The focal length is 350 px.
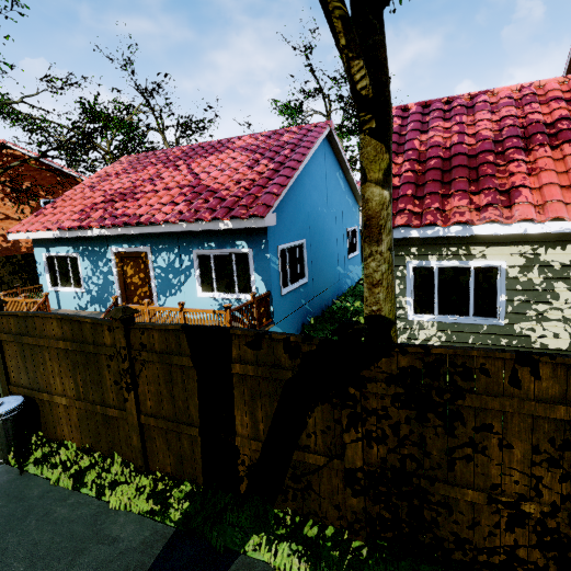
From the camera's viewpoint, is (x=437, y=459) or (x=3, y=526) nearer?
(x=437, y=459)

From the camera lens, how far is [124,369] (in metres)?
5.35

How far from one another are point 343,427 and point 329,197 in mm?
10923

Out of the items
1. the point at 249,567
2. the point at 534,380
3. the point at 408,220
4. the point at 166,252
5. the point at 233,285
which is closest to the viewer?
the point at 534,380

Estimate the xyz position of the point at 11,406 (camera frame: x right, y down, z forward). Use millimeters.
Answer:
(-4646, 2022, 6327)

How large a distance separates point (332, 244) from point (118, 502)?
10909mm

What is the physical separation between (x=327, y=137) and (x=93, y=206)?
29.1ft

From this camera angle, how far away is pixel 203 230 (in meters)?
10.0

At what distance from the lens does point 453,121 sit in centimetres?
862

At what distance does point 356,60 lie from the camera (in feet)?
12.9

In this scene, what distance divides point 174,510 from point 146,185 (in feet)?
34.9

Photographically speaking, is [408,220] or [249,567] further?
[408,220]

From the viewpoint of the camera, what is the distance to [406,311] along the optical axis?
27.0 feet

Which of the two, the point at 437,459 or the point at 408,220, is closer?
the point at 437,459

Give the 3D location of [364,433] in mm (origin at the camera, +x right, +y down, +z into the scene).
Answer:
(883, 1624, 3948)

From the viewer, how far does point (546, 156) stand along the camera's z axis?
692cm

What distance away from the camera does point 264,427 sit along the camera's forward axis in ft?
14.9

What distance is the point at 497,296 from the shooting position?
7.37 meters

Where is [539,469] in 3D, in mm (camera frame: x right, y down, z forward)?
(2357, 1691, 3238)

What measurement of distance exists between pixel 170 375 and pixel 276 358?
176 cm

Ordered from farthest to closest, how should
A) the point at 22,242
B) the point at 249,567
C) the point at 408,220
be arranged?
the point at 22,242, the point at 408,220, the point at 249,567

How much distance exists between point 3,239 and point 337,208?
24.9 metres

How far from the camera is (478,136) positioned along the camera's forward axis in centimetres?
798
